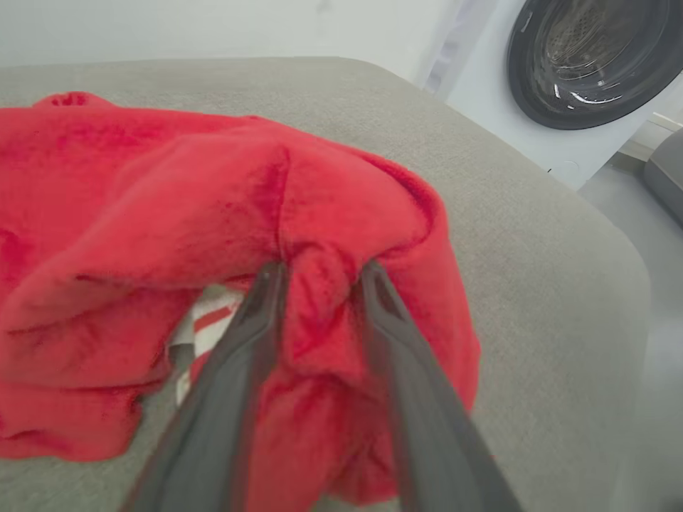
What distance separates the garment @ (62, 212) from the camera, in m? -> about 0.138 m
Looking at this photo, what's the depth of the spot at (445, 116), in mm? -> about 431 mm
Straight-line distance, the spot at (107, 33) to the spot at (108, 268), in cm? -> about 51.2 cm
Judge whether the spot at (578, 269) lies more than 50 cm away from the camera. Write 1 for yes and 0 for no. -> 0
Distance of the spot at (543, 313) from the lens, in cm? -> about 25.0 cm
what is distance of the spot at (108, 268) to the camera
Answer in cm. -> about 8.8 cm
